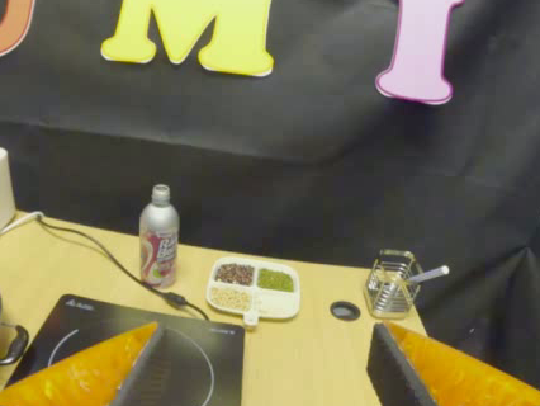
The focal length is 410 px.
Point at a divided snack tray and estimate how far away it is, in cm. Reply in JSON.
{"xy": [242, 282], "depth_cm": 68.7}
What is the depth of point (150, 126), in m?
0.802
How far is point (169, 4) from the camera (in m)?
0.737
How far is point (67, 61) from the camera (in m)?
0.754
